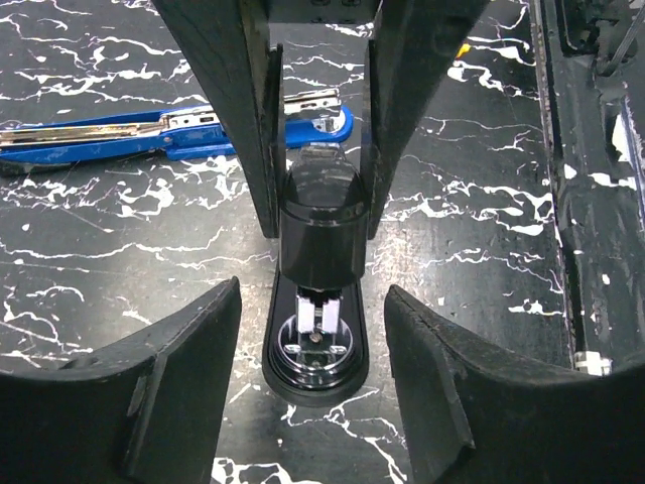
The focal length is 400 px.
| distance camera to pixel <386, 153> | 0.11m. |
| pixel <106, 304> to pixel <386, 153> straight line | 0.25m. |
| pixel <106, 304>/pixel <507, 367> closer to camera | Pixel <507, 367>. |
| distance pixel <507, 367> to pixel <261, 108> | 0.09m. |
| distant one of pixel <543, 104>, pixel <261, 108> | Pixel <543, 104>. |
